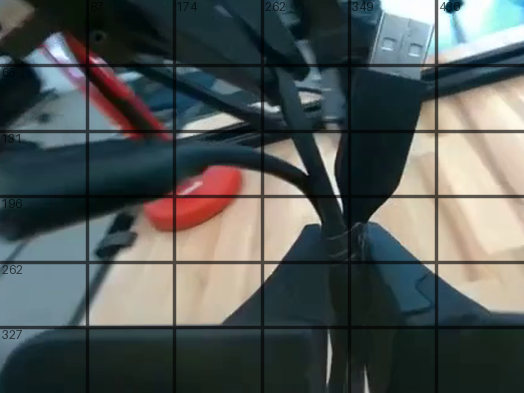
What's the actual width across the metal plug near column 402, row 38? 1.3 cm.
